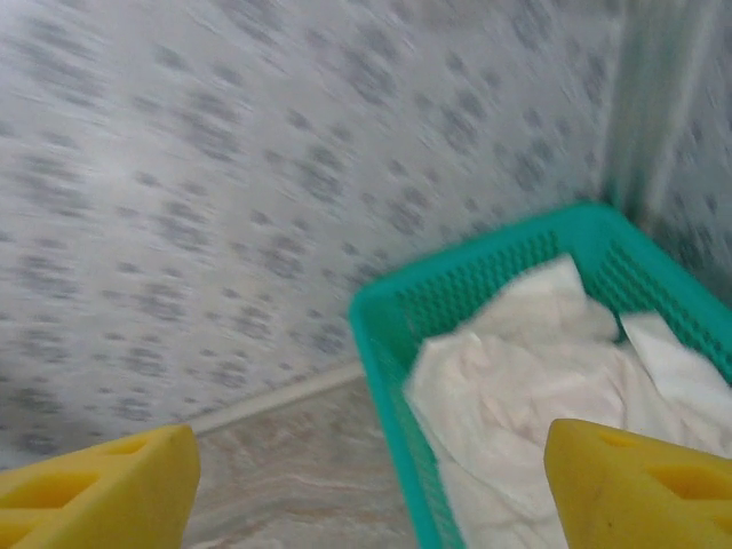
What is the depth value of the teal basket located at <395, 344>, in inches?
16.9 inches.
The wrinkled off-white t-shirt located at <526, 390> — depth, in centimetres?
36.1 centimetres.
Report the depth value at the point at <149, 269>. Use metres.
0.365 metres.
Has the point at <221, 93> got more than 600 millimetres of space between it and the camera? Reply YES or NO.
NO.
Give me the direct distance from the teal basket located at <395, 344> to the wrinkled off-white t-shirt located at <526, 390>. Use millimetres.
126 millimetres.
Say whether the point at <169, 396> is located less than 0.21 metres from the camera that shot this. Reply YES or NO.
NO.
